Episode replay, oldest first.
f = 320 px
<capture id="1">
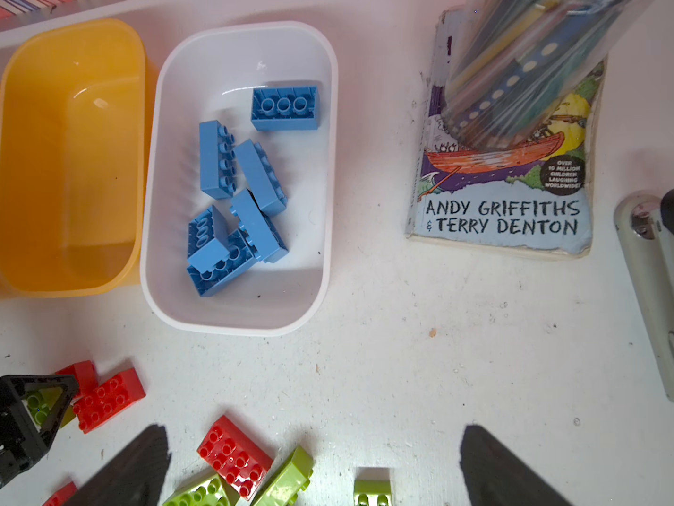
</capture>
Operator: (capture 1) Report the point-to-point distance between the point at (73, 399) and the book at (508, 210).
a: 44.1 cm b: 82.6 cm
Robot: a
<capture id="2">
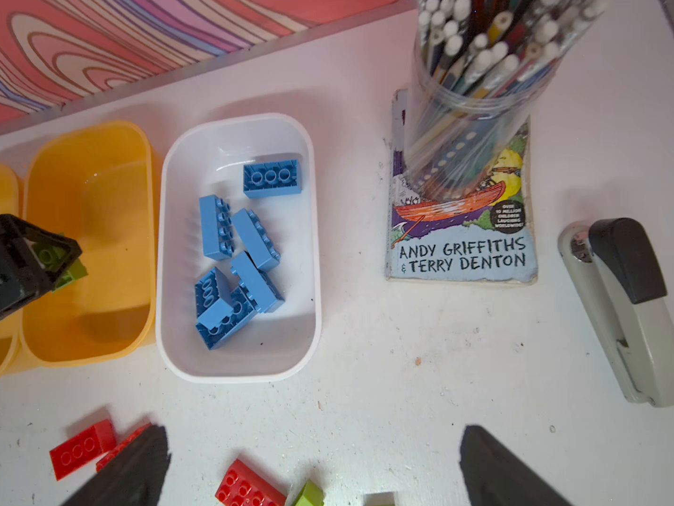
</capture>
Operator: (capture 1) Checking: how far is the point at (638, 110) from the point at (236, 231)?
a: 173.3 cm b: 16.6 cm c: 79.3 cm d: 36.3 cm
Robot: d
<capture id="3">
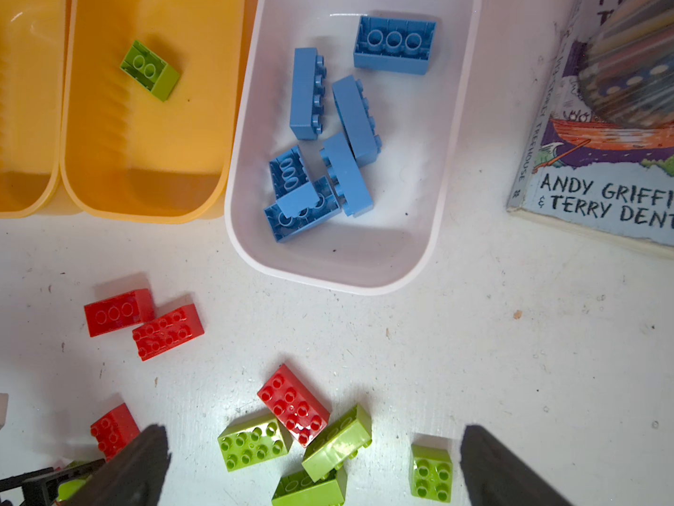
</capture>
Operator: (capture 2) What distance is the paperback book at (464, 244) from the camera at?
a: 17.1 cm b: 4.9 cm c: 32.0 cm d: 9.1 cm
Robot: c
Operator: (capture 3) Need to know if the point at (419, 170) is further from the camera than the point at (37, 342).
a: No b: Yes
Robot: a
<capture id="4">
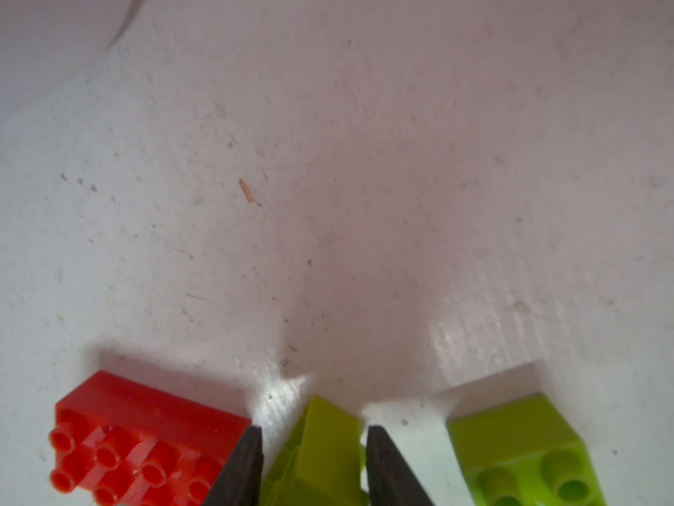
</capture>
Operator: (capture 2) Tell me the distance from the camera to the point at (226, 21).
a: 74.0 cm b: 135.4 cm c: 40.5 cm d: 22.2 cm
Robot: c
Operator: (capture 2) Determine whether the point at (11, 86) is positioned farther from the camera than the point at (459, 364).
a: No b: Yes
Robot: b
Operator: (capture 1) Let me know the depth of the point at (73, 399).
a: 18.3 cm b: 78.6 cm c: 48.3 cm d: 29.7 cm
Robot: d
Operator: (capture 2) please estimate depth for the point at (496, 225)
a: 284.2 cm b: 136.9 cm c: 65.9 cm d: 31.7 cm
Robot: d
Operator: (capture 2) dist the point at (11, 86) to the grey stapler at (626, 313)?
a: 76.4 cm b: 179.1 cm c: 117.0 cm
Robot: a
